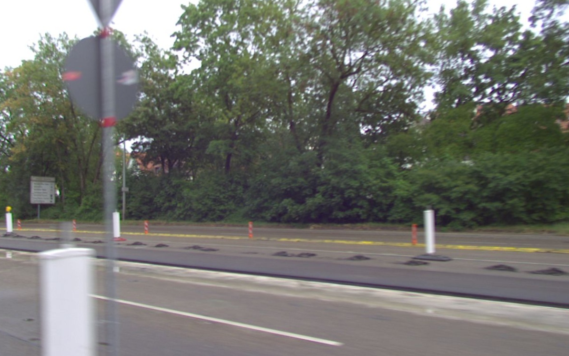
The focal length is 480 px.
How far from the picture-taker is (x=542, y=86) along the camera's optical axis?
80.8 ft

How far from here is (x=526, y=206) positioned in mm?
22242

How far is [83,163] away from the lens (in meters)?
44.0

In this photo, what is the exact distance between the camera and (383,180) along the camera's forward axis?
26123 mm

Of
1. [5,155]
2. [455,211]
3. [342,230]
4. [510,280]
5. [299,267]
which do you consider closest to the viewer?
[510,280]

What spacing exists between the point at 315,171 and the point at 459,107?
9.38 metres

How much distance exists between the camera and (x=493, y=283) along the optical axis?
8.86 m

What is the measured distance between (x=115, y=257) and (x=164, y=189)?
72.7 ft

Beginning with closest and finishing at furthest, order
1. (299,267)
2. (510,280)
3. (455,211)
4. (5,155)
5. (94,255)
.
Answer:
(510,280), (299,267), (94,255), (455,211), (5,155)

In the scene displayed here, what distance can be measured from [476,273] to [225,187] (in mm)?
24388

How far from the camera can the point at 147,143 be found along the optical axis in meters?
38.6

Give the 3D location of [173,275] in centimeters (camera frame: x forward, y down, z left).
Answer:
(1046, 214, 252)

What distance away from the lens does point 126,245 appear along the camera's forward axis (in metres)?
18.2

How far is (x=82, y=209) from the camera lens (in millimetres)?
41940

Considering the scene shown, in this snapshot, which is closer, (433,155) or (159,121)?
(433,155)

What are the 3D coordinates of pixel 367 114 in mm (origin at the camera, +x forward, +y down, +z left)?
(34690, -4285, -5774)

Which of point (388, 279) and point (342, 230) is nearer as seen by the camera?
point (388, 279)

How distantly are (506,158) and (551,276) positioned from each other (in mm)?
14293

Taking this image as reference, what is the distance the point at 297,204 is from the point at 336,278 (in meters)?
19.0

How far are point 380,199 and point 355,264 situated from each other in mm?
14244

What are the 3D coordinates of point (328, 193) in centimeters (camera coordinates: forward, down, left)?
(2657, 84, -234)

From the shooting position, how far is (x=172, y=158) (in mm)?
36714

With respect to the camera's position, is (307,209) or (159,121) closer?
(307,209)
